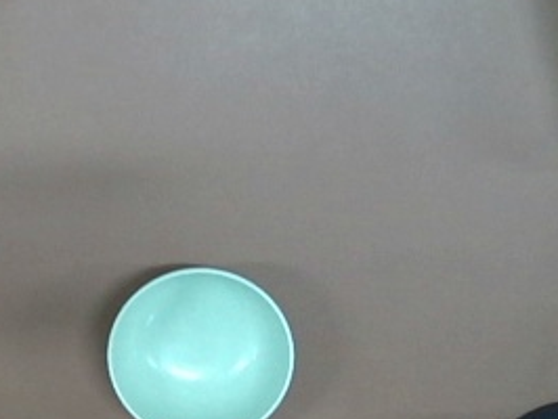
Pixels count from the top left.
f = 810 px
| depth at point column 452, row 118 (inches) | 24.6 |
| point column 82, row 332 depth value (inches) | 24.7 |
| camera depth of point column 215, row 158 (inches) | 24.1 |
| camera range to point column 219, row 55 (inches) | 23.6 |
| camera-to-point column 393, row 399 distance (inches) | 26.1 |
